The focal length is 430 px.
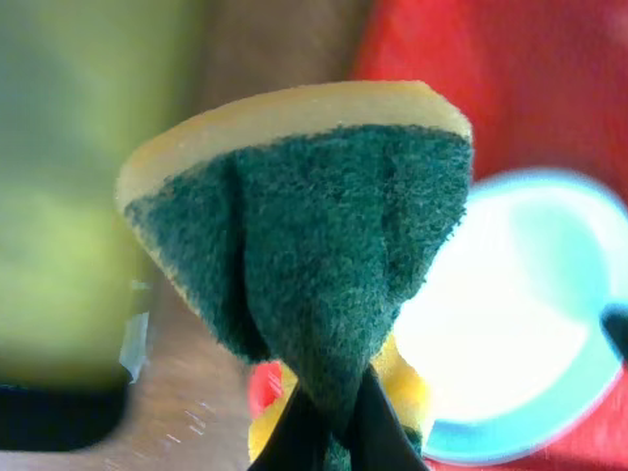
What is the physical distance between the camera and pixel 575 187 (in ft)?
0.799

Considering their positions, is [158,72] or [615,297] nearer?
[158,72]

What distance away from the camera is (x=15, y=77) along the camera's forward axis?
18.5 cm

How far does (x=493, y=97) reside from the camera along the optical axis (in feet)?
0.737

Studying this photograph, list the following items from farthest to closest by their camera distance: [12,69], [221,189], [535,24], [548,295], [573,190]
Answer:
1. [548,295]
2. [573,190]
3. [535,24]
4. [12,69]
5. [221,189]

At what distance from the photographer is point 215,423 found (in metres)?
0.253

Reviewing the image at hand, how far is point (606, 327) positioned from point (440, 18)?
226 mm

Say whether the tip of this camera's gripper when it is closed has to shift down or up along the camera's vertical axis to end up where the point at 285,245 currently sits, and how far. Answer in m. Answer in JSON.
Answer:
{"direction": "up", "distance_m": 0.032}

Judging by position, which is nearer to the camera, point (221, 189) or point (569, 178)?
point (221, 189)

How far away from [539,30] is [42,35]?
0.237m

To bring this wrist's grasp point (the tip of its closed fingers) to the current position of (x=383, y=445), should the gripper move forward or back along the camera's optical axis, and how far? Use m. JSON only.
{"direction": "back", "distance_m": 0.035}

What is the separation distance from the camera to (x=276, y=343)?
73 millimetres

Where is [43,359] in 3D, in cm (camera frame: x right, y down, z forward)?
(-13.4, 6.2, 22.0)

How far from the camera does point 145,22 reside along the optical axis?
187 millimetres

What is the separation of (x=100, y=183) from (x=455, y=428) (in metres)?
0.263

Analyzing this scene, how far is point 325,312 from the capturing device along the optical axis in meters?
0.069

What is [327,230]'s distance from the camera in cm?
6.5

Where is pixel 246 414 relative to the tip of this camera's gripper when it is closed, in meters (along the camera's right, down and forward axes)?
(-0.045, 0.072, 0.160)

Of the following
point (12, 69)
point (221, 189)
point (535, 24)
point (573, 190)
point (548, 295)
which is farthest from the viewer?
point (548, 295)

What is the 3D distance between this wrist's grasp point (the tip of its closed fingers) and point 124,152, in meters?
0.157

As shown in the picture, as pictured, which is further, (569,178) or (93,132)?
(569,178)

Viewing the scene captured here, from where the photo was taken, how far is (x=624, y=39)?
226 mm

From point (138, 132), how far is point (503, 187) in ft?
0.636

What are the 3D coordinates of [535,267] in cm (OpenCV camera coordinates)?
(14.0, 2.0, 25.8)

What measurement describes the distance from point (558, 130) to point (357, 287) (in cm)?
22.6

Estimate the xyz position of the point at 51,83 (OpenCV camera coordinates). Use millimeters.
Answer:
(-111, -65, 188)
